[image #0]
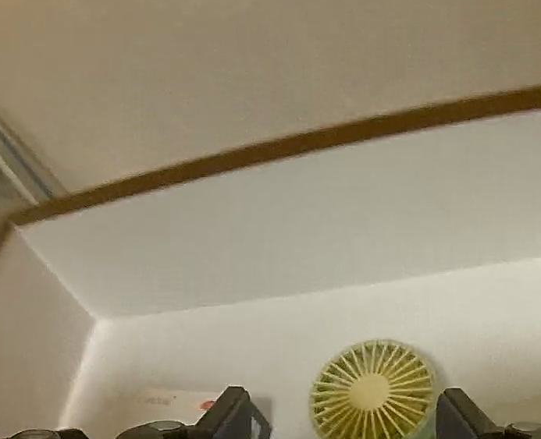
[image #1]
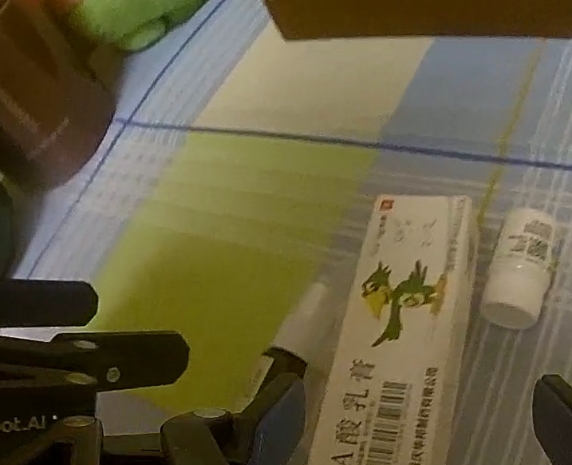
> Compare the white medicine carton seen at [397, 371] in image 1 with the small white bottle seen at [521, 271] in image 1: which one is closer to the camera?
the white medicine carton
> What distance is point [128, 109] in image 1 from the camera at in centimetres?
47.1 centimetres
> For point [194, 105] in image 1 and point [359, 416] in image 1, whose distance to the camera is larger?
point [194, 105] in image 1
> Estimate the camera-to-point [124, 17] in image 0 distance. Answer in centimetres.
41.7 centimetres
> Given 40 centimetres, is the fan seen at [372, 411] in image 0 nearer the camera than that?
yes
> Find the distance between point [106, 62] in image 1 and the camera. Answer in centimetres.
53.4 centimetres
